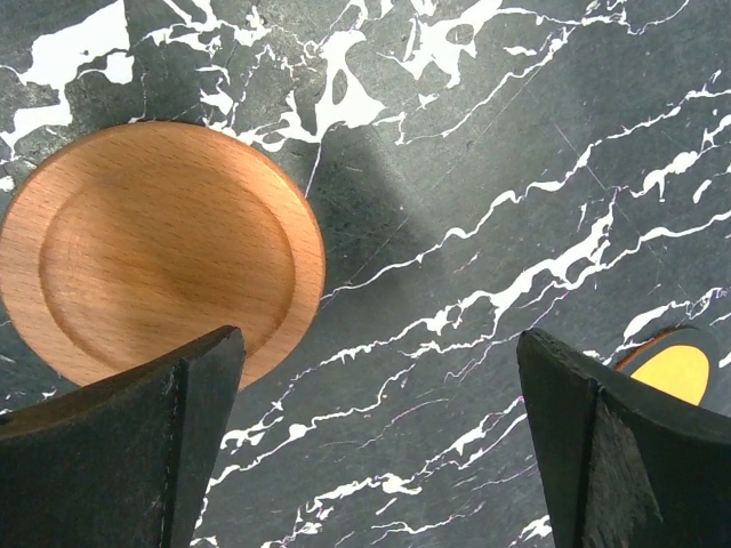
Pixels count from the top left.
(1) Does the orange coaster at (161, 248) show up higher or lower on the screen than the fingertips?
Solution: Higher.
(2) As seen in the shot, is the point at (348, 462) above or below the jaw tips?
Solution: Below.
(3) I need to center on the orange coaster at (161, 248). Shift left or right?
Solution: Left.
